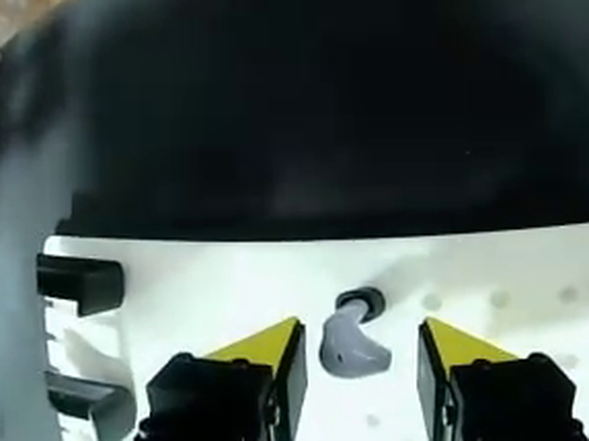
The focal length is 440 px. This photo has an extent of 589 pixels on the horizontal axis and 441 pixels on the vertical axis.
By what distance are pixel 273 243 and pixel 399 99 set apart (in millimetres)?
65

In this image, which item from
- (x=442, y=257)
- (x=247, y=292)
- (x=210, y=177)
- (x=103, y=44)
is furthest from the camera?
(x=103, y=44)

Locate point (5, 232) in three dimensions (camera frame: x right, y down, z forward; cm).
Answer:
(-23.0, 1.7, 28.8)

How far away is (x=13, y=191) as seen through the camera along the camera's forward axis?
0.928 ft

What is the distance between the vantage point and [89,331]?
207mm

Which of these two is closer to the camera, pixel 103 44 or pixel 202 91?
pixel 202 91

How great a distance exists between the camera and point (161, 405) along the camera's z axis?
0.261ft

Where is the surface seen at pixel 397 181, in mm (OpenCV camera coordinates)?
(33, -13, 139)

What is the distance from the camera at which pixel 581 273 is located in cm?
10.1

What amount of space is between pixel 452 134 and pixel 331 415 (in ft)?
0.336

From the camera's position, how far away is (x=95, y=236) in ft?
0.718

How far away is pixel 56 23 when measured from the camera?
10.99 inches

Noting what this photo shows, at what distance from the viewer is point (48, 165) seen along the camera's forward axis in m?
0.254

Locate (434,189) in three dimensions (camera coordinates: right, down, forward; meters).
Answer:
(0.044, -0.009, 0.132)

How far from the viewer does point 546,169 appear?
0.114 meters

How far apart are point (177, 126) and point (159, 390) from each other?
0.134 m

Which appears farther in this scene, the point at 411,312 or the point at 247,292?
the point at 247,292

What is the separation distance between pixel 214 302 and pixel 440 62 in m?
0.120

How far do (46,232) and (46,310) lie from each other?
0.050m

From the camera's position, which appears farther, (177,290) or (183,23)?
(183,23)

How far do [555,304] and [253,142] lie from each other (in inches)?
4.80

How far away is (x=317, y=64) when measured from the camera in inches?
6.17

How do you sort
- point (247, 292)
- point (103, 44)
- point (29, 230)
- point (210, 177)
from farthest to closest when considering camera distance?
point (29, 230) → point (103, 44) → point (210, 177) → point (247, 292)
